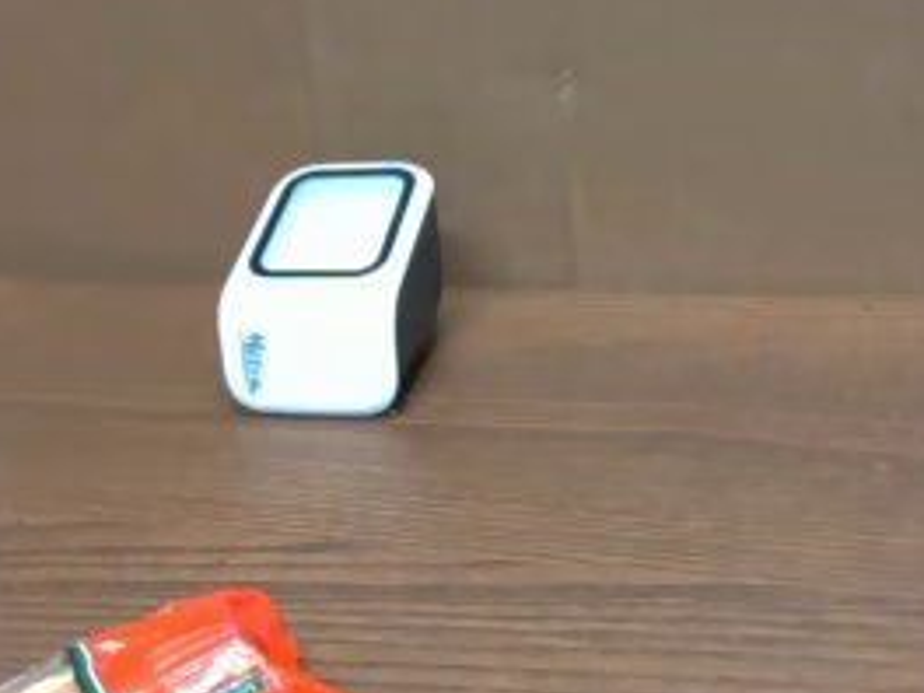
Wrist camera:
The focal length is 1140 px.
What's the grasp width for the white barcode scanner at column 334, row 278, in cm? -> Approx. 10.6 cm.
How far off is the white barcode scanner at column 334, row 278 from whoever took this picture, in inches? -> Approx. 21.2 in.
